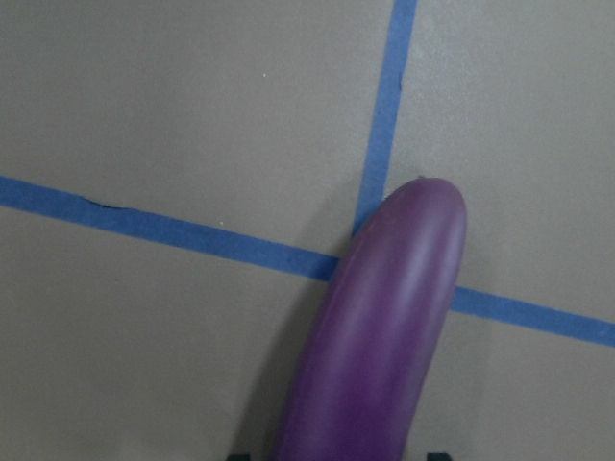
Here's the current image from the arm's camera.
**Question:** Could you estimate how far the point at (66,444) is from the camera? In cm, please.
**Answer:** 14.8 cm

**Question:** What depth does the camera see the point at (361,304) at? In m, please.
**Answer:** 0.135 m

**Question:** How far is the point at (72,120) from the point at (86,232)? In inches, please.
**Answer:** 1.6 in

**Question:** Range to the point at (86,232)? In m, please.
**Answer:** 0.156 m

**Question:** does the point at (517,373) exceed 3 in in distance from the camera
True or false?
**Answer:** True

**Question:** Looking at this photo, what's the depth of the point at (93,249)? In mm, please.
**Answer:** 156 mm

